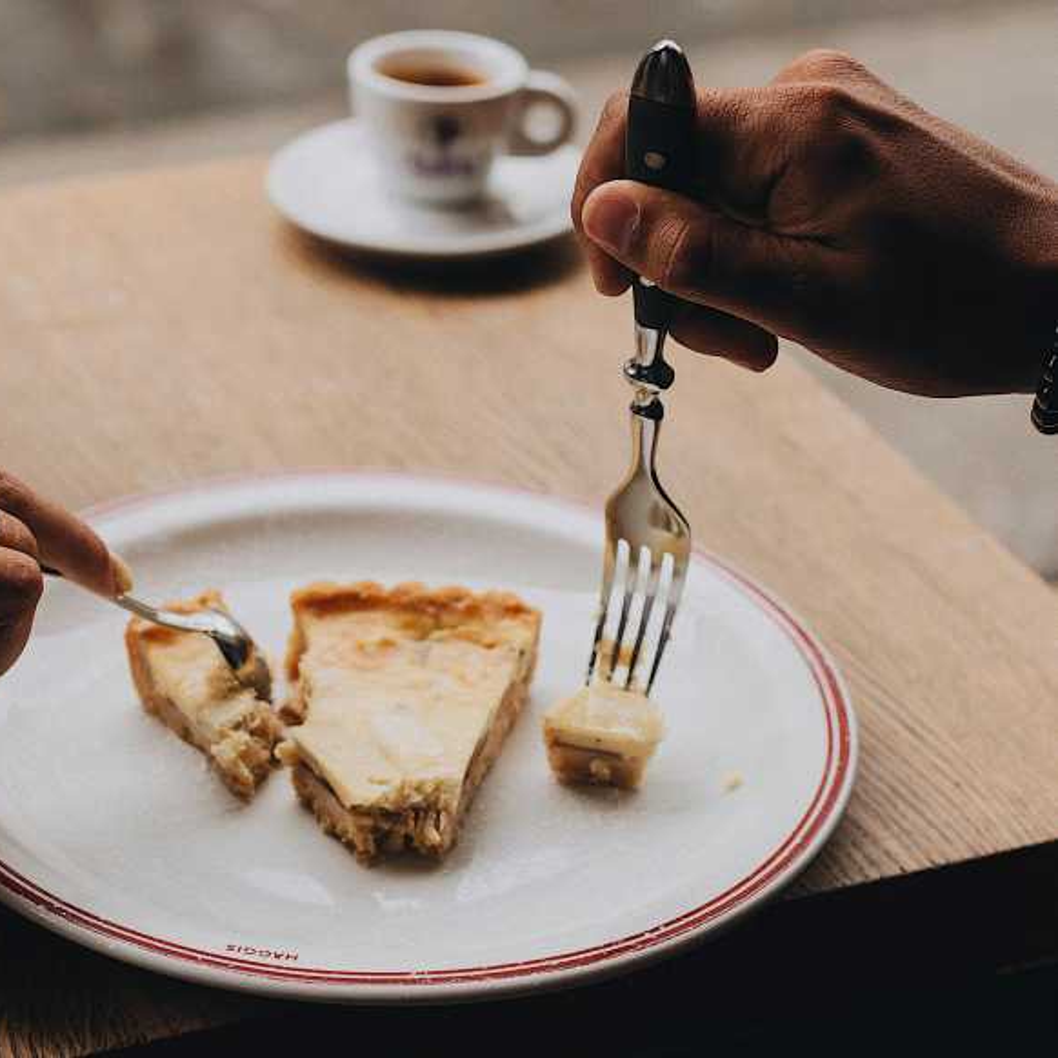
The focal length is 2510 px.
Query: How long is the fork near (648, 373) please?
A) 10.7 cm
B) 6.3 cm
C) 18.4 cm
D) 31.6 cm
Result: C
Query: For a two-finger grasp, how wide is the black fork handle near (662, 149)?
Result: 1.8 cm
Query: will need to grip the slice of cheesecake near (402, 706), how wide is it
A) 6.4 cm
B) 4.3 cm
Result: A
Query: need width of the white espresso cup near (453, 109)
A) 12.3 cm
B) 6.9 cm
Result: B
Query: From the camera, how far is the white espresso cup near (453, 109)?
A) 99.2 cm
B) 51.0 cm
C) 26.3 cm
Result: A
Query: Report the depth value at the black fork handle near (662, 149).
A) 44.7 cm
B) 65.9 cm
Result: B
